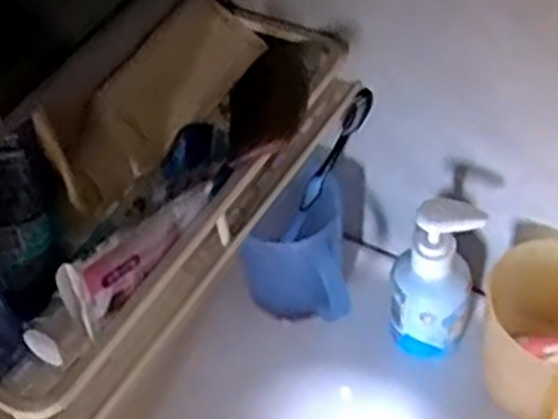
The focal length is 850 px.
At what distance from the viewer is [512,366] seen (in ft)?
1.686

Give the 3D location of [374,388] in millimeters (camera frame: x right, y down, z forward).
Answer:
(73, 136, 647)

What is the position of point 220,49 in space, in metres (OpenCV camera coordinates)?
(-0.038, -0.103, 0.551)

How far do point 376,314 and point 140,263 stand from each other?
0.951ft

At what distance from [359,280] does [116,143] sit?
25.9 cm

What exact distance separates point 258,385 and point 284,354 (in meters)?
0.032

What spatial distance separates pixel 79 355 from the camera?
1.369ft

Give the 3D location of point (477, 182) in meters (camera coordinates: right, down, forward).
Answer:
(0.131, -0.018, 0.562)

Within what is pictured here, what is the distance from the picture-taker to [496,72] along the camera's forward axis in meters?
0.489

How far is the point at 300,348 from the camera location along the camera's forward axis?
0.652 m

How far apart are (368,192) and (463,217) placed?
12.3 cm

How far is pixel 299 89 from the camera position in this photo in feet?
1.624

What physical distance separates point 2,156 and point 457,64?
26.5 centimetres

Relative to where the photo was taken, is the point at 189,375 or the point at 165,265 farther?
the point at 189,375

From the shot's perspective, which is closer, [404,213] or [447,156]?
[447,156]

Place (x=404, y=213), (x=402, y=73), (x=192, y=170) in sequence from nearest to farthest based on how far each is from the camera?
(x=192, y=170), (x=402, y=73), (x=404, y=213)

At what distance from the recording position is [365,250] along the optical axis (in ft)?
2.224

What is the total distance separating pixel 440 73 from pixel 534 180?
0.301 ft

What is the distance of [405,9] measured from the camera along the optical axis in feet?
1.623

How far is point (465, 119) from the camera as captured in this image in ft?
1.745

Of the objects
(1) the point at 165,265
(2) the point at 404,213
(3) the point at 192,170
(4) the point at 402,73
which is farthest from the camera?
(2) the point at 404,213

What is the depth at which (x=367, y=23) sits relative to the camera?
52.2 centimetres

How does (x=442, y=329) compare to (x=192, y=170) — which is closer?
(x=192, y=170)
